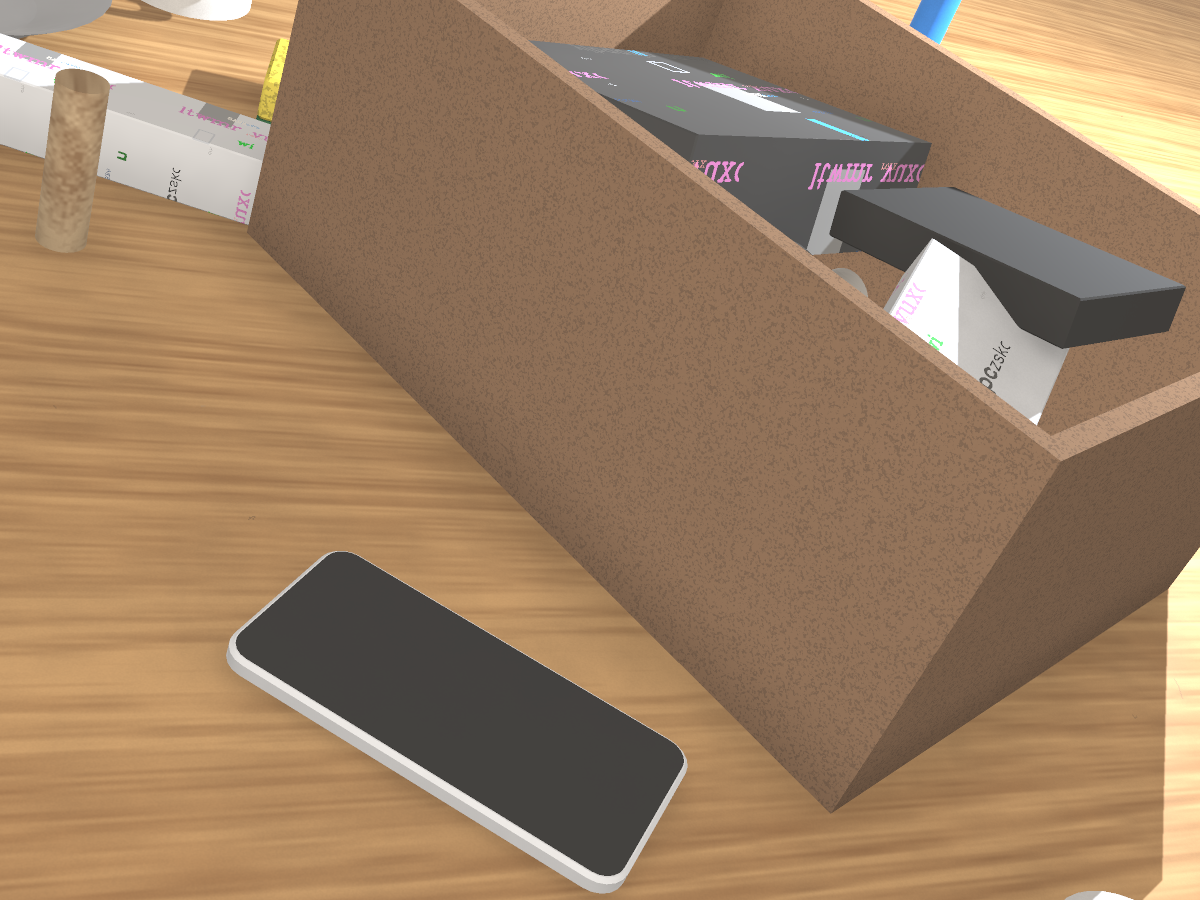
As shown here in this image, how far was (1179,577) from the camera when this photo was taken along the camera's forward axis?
0.76 m

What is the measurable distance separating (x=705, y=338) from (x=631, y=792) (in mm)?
163

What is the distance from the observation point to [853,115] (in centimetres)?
76.9

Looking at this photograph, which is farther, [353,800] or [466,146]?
[466,146]

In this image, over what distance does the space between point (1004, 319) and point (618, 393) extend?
0.562ft

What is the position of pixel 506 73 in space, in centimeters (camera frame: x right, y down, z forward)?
(-3.7, -14.8, 56.9)

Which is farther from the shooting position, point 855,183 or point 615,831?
point 855,183

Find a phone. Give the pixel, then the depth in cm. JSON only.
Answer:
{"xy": [463, 717], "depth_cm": 49.9}

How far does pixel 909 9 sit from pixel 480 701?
1.17 m

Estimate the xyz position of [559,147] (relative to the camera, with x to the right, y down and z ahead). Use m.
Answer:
(-0.016, -0.116, 0.557)

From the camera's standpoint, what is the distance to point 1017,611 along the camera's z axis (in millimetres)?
532

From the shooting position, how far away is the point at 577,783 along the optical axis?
1.617ft

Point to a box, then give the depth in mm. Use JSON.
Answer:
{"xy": [1014, 263], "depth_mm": 612}

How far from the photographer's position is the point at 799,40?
814mm

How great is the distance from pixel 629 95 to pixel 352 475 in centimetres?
21.2

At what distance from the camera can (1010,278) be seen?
0.61 meters

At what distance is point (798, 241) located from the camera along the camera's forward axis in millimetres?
696

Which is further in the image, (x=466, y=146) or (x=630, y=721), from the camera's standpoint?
(x=466, y=146)

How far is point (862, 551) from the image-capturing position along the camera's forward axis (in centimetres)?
49.8
